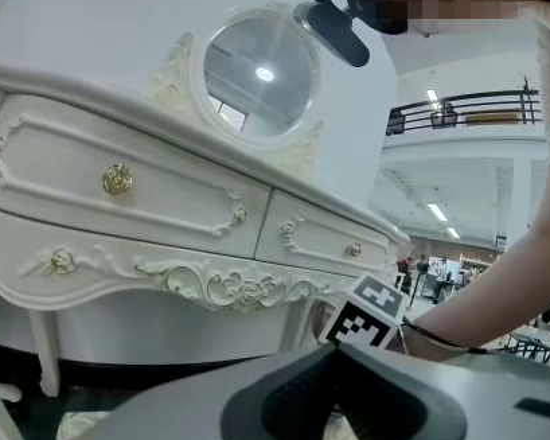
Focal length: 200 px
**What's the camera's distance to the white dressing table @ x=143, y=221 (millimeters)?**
The depth of the white dressing table @ x=143, y=221 is 234 millimeters.

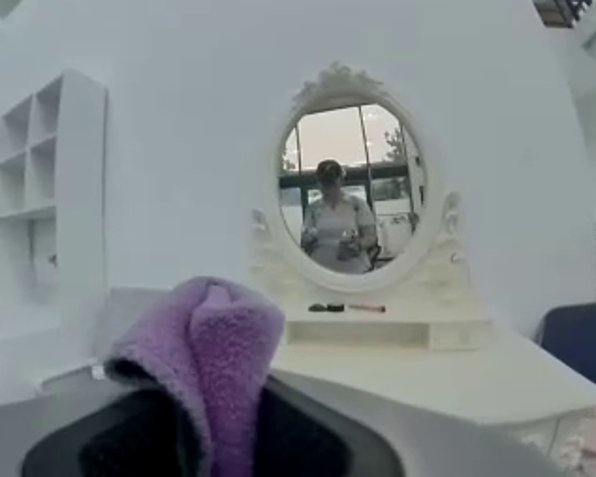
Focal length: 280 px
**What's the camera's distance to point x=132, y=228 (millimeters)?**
The depth of point x=132, y=228 is 1051 millimeters.

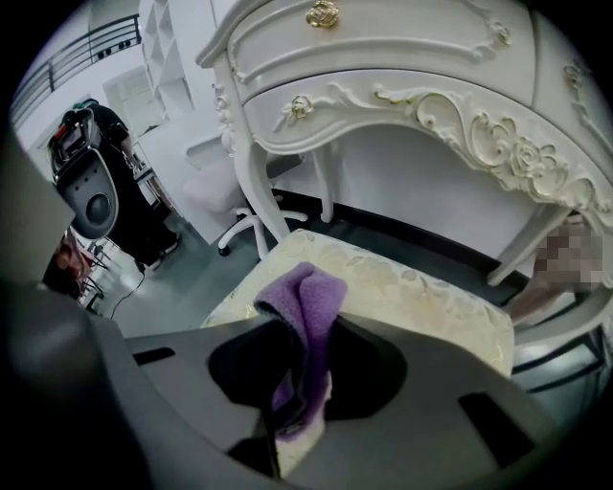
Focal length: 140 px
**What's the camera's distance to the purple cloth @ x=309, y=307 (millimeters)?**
The depth of the purple cloth @ x=309, y=307 is 92 millimeters.

